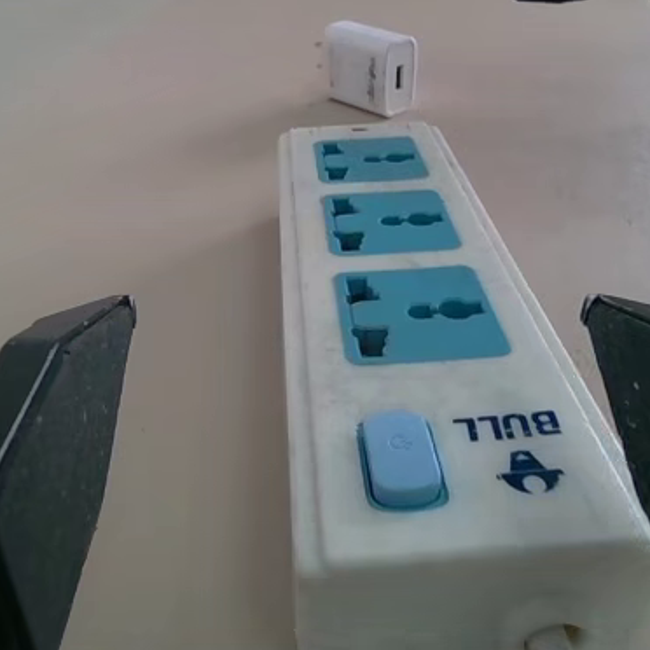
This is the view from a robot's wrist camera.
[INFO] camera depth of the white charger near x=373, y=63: 333 millimetres
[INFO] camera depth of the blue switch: 110 millimetres
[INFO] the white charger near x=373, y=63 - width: 44 millimetres
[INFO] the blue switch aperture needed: 12 millimetres
